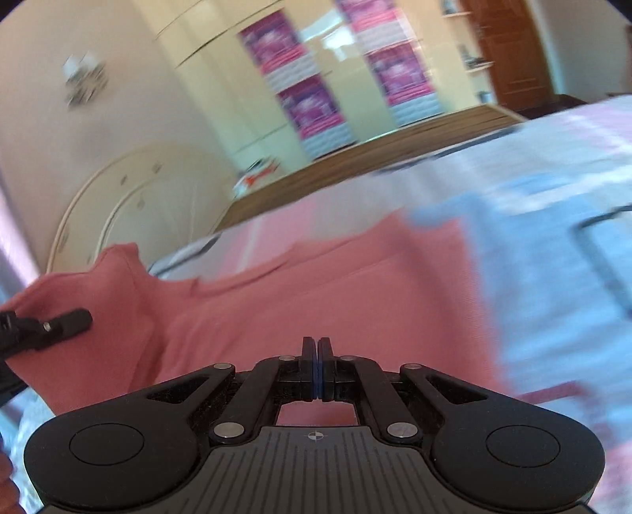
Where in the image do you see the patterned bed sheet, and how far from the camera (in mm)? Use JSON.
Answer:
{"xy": [553, 277], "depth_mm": 159}

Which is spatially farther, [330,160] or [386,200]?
[330,160]

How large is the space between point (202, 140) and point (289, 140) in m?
0.719

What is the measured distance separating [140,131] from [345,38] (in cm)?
159.5

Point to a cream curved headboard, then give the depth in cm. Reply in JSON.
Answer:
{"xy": [130, 190], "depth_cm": 127.4}

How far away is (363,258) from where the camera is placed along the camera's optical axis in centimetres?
28.1

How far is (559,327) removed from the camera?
0.441ft

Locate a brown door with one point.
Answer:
[510,51]

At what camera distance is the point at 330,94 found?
2002 millimetres

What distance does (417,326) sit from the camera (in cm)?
19.8

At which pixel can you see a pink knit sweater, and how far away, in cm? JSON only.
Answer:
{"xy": [316, 285], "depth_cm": 28.9}

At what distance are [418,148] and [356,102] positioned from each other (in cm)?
99.5

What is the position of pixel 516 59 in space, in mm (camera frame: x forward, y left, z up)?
(1752, -1949, 2036)

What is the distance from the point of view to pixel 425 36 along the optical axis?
5.195 feet

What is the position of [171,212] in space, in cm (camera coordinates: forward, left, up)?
(153.4, 81.4, 33.3)

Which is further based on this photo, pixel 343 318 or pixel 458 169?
pixel 458 169

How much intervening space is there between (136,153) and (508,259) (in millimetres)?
1774

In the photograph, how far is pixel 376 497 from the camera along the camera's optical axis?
0.039 metres

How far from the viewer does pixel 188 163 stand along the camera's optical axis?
1.787 m

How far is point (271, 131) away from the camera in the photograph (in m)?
2.240

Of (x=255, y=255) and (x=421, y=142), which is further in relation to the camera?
(x=421, y=142)
